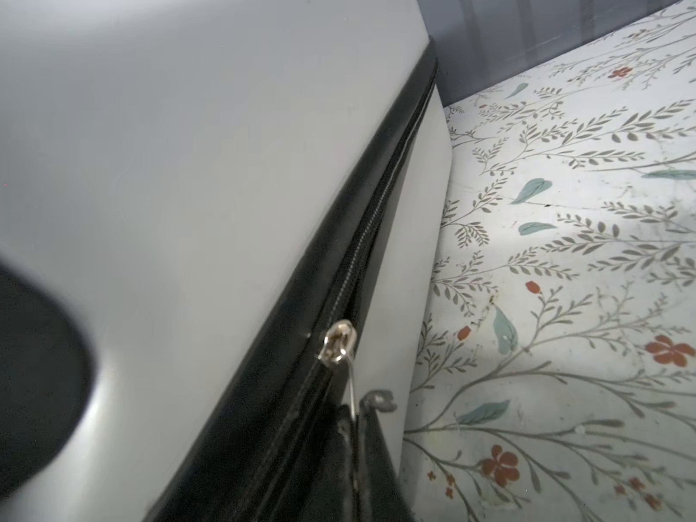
Estimate how far from the lens pixel [121, 267] is.
1. 0.056 m
2. 0.029 m
3. 0.111 m
4. 0.219 m
1
How far from the camera would you say pixel [634, 496] is?
1. 0.196 m
2. 0.111 m
3. 0.063 m
2
What is the distance between the camera and pixel [554, 263]?
1. 0.181 m
2. 0.376 m
1
